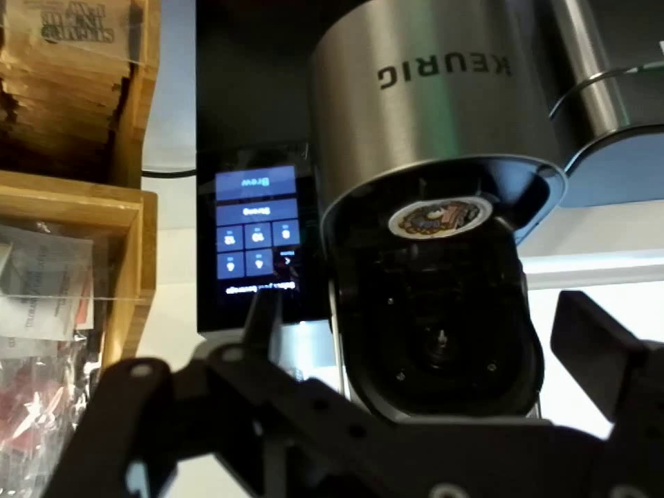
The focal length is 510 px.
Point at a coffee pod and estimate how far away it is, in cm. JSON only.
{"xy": [440, 217], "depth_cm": 26.0}
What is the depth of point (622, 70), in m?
0.364
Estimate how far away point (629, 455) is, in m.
0.077
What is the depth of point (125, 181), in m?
0.299
